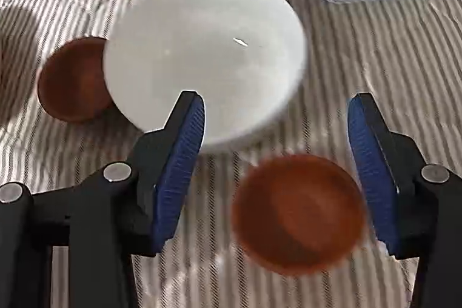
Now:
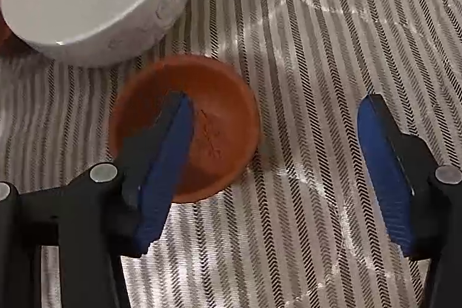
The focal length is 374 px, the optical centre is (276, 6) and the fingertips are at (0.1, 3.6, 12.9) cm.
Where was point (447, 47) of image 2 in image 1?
out of view
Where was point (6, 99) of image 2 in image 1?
[78, 167]
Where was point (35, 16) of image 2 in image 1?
[137, 94]
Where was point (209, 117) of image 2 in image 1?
[308, 203]
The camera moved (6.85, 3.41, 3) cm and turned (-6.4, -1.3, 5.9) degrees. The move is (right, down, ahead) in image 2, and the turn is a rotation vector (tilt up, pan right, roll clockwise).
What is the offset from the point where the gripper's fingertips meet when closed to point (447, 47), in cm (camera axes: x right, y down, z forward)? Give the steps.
In image 1: out of view, so can't triangulate
Estimated depth ≈ 19.9 cm
Right of the camera ≈ 9.9 cm
Down from the camera ≈ 2.4 cm
From the fingertips = (right, down, depth) - fingertips = (9.9, 2.4, 19.9) - (0.1, 3.6, 12.9) = (9.8, -1.2, 7.0) cm
Between the fingers? no
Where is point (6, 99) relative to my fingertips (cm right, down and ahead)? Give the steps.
In image 1: (78, 167)
Lens distortion: too large to triangulate
Estimated depth ≈ 20.0 cm
Right of the camera ≈ -18.3 cm
Down from the camera ≈ 6.3 cm
From the fingertips = (right, down, depth) - fingertips = (-18.3, 6.3, 20.0) - (0.1, 3.6, 12.9) = (-18.4, 2.7, 7.1) cm
Between the fingers? no
